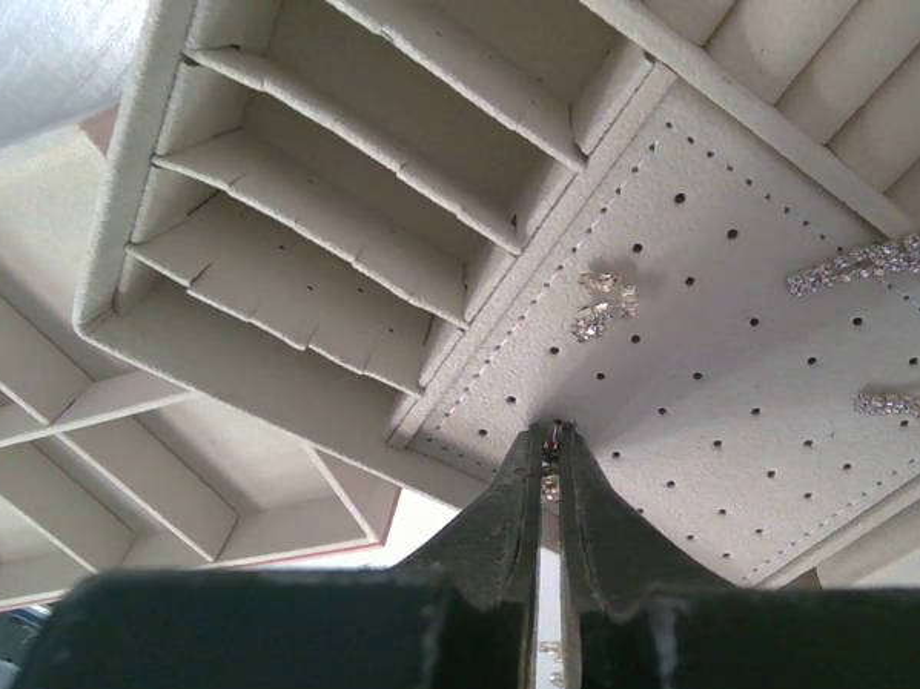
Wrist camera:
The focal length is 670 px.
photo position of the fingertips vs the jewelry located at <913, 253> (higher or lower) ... lower
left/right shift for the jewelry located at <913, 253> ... right: 63 millimetres
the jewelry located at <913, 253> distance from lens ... 113 millimetres
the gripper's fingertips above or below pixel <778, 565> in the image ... above
